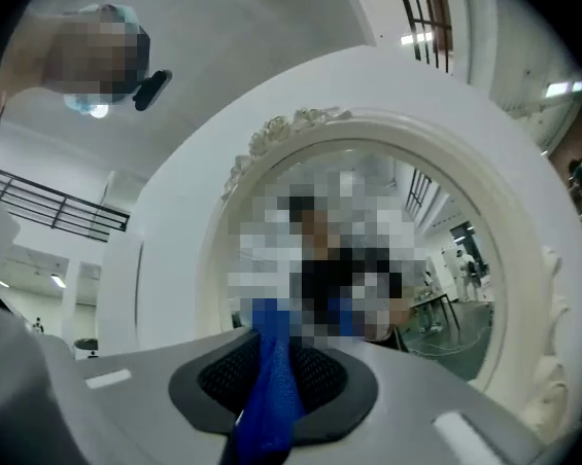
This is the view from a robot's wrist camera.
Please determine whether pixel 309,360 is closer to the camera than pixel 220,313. Yes.
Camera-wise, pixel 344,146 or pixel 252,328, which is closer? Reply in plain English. Pixel 252,328 is nearer the lens.
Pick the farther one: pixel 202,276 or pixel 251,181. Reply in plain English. That would be pixel 251,181.
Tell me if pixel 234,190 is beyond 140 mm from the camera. Yes.
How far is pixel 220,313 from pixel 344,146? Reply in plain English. I'd say 417 mm.
